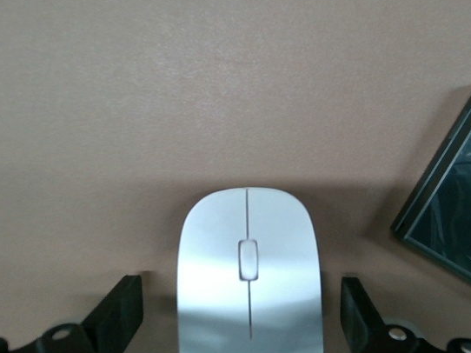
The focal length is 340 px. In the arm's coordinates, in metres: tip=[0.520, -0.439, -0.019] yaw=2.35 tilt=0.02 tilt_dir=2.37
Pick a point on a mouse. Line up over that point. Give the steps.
Mouse: at (248, 296)
Where the gripper would land: (242, 285)
Gap right in the image ≈ 0.004 m
Gap up in the image ≈ 0.011 m (as if seen from straight overhead; perspective puts the point's pixel below the landing spot)
Image right, in the arm's axes = (cos(yaw), sin(yaw)) = (cos(2.35), sin(2.35)) = (-0.703, 0.711)
Image up, in the arm's axes = (-sin(yaw), cos(yaw)) = (-0.711, -0.703)
Move = gap right · image right + gap up · image up = 0.004 · (-0.703, 0.711) + 0.011 · (-0.711, -0.703) = (-0.011, -0.005) m
Goal = tip + move = (0.520, -0.439) + (-0.011, -0.005) = (0.509, -0.444) m
Distance to move = √((-0.011)² + (-0.005)²) = 0.012 m
Lined up already (within 0.02 m)? 0.012 < 0.02, so yes
